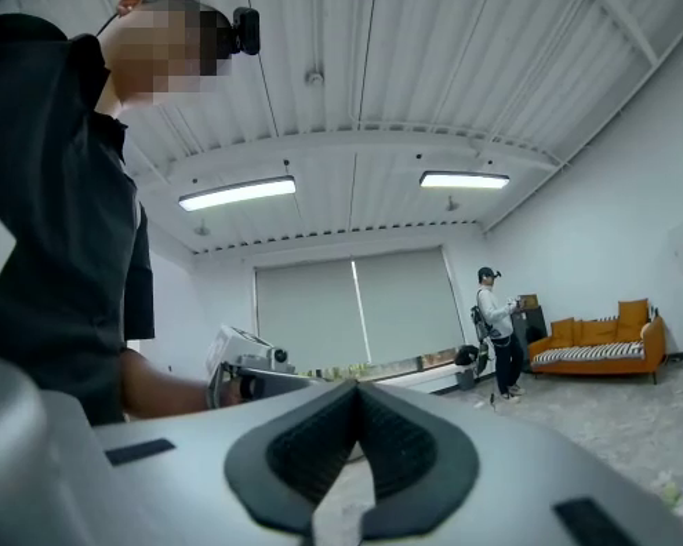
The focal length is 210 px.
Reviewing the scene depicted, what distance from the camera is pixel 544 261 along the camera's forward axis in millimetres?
2400

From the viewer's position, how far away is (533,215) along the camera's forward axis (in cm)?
251.2

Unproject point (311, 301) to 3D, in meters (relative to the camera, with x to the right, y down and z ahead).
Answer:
(-0.516, 0.475, 3.472)

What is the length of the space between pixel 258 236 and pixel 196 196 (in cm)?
151.1

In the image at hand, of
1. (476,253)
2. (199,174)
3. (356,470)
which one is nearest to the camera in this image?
(356,470)

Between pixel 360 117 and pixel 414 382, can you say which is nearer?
pixel 360 117

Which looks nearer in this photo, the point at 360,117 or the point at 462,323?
the point at 360,117

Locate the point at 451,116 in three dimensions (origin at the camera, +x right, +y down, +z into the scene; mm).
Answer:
(1022, -1522, 1568)

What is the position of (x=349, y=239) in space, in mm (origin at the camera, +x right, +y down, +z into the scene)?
(135, -579, 3517)

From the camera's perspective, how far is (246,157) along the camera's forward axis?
5.402ft

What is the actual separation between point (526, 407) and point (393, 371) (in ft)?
6.700

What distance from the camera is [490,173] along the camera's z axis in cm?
230.6

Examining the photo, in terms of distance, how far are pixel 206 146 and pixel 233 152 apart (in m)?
0.300

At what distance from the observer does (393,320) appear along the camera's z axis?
3385 mm

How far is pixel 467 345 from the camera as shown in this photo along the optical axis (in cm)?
308.4

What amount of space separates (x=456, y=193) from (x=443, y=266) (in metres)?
1.456

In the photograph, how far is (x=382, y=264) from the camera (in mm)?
3709

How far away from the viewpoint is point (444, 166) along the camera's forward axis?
222.8 cm

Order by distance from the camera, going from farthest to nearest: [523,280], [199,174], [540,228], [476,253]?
[476,253], [523,280], [540,228], [199,174]

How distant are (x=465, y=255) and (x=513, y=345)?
2029mm

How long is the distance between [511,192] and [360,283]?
10.000 ft

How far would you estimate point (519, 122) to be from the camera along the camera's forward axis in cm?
150.2

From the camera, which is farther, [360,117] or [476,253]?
[476,253]
